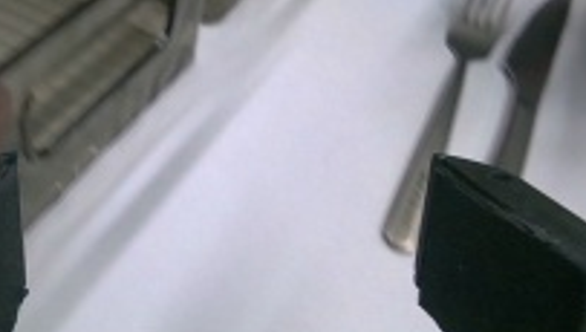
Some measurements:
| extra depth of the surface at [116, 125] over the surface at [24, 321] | 48 millimeters |
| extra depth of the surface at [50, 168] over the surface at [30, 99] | 32 millimeters |
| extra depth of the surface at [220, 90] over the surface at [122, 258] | 67 millimeters |
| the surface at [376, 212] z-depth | 250 millimeters |
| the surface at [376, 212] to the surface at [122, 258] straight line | 99 millimeters |
